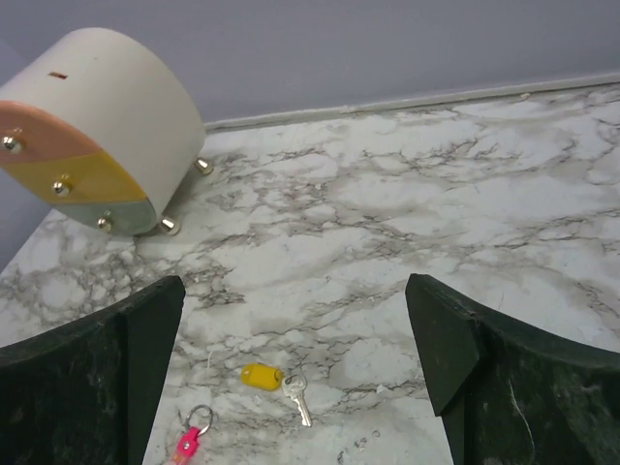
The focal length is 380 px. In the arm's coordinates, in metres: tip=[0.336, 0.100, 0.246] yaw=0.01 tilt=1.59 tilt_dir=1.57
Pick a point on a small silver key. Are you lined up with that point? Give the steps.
Small silver key: pixel (298, 399)
Where the gripper would land if lowered vertically: (399, 427)
Error right in the image ≈ -0.091 m
Error up in the image ≈ 0.034 m
Image right, in the arm's axes = (cos(yaw), sin(yaw)) = (cos(0.01), sin(0.01)) = (1.000, 0.010)
Image up, in the arm's axes = (-sin(yaw), cos(yaw)) = (-0.010, 1.000)
Move = error right × image right + error up × image up = -0.091 × (1.000, 0.010) + 0.034 × (-0.010, 1.000) = (-0.091, 0.033) m
New position = tip + move = (0.336, 0.100) + (-0.091, 0.033) = (0.245, 0.133) m
Length of the move = √((-0.091)² + 0.033²) = 0.097 m
Lined up (within 0.02 m)? 0.097 ≥ 0.02, so no
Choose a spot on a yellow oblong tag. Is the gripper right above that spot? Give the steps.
Yellow oblong tag: pixel (260, 376)
Where the gripper would land if lowered vertically: (399, 427)
Error right in the image ≈ -0.131 m
Error up in the image ≈ 0.060 m
Image right, in the arm's axes = (cos(yaw), sin(yaw)) = (cos(0.01), sin(0.01)) = (1.000, 0.010)
Image up, in the arm's axes = (-sin(yaw), cos(yaw)) = (-0.010, 1.000)
Move = error right × image right + error up × image up = -0.131 × (1.000, 0.010) + 0.060 × (-0.010, 1.000) = (-0.132, 0.059) m
New position = tip + move = (0.336, 0.100) + (-0.132, 0.059) = (0.204, 0.159) m
Length of the move = √((-0.132)² + 0.059²) = 0.145 m
Lined up (within 0.02 m)? 0.145 ≥ 0.02, so no
